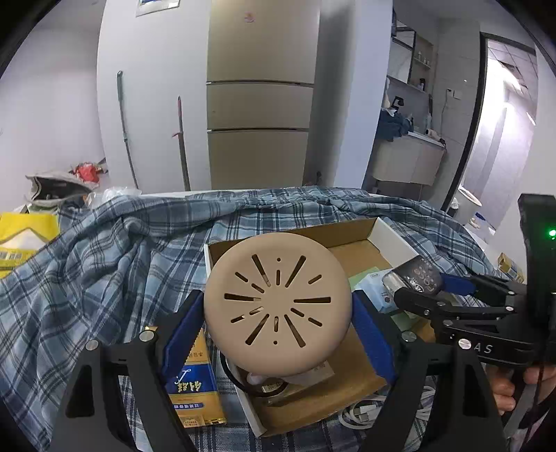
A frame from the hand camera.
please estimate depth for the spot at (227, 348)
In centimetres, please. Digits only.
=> 8.9
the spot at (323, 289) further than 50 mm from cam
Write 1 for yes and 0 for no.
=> 1
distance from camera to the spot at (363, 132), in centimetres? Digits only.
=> 115.8
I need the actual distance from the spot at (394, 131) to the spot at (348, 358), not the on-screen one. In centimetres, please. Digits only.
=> 143.7
